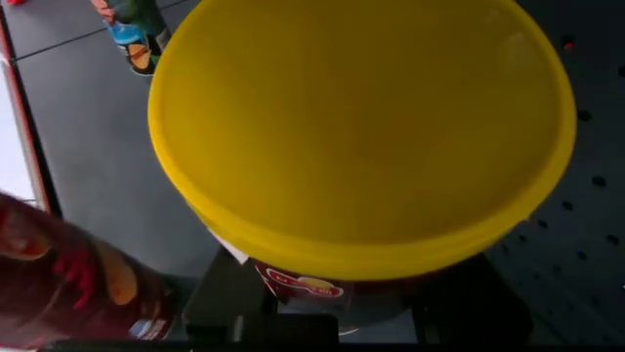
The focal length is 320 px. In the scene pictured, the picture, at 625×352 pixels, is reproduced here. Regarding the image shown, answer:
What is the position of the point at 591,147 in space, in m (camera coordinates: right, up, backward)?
(0.132, 0.013, -0.149)

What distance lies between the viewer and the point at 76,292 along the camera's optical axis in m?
0.154

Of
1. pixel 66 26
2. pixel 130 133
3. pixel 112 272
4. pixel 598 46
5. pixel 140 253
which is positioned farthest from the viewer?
pixel 66 26

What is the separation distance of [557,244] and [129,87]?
45.0 cm

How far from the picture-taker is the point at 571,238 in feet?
0.593

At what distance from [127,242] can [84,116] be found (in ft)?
0.616

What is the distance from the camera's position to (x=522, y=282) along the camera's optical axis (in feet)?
0.749

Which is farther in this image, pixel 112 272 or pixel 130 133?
pixel 130 133

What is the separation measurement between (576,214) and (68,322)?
26.4 cm

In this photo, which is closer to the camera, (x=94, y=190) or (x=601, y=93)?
(x=601, y=93)

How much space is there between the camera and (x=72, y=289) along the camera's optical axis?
15.2 centimetres

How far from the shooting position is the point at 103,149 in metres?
0.344

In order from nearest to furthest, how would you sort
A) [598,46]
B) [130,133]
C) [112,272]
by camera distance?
[598,46]
[112,272]
[130,133]

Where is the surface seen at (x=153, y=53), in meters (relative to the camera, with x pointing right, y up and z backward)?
(-0.187, 0.147, -0.386)

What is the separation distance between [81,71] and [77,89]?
0.035m

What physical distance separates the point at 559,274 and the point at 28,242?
28.4 centimetres

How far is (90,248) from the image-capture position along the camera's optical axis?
17.1cm

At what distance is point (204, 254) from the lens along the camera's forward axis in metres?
0.272

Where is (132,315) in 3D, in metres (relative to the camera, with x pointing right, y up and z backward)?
(-0.107, -0.084, -0.194)

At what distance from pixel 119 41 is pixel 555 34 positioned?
0.411 meters

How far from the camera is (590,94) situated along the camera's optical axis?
0.139 metres

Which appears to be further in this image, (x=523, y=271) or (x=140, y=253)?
(x=140, y=253)

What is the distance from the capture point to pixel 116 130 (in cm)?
35.8
